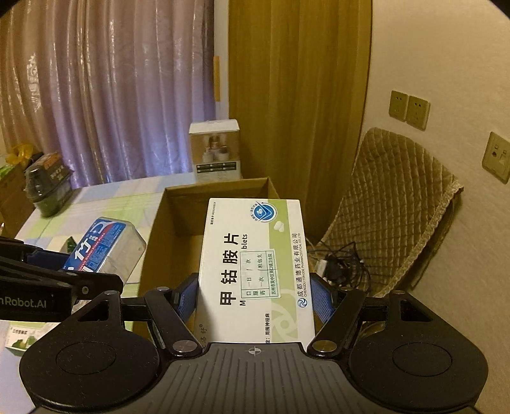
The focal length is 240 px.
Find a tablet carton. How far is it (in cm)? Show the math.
Location: (255, 267)
Opposite edges: (199, 271), (308, 274)
Span in pixels = √((308 - 199)² + (274 - 271)²) = 109 px
True span ≈ 6.4 cm
Distance = focal length · true span / span in pixels = 240 · 6.4 / 109 = 14.1 cm
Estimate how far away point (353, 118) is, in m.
0.785
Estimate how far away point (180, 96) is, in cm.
133.7
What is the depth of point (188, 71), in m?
1.241
